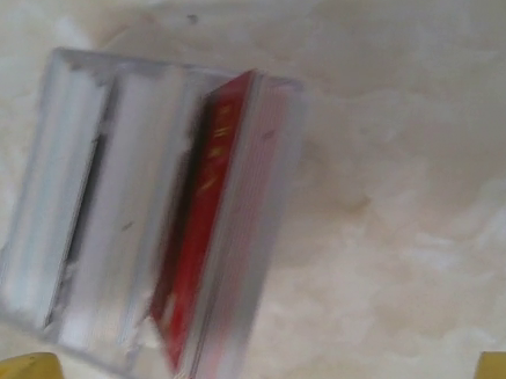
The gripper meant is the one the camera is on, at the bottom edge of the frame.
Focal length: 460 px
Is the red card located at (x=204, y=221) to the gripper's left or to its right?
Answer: left
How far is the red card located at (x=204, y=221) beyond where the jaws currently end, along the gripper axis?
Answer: 46 mm
